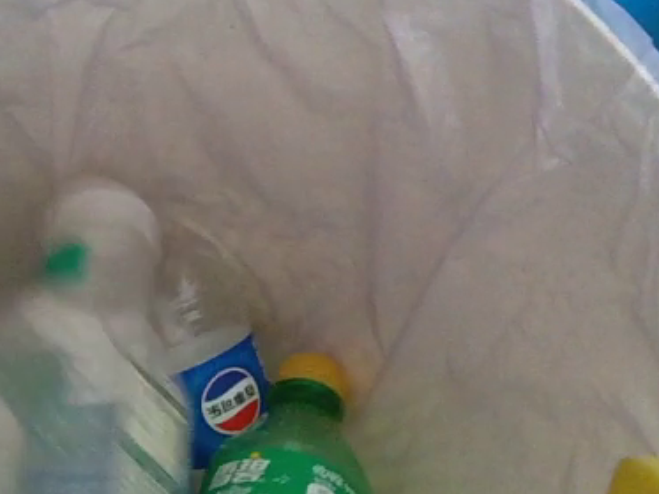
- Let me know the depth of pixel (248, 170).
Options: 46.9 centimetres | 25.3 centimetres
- 25.3 centimetres
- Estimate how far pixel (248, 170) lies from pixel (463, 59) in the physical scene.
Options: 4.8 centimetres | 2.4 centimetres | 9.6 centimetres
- 9.6 centimetres
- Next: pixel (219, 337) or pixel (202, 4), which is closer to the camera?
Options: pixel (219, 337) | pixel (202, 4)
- pixel (202, 4)
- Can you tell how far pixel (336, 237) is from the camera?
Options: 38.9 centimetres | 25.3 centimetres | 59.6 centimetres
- 25.3 centimetres
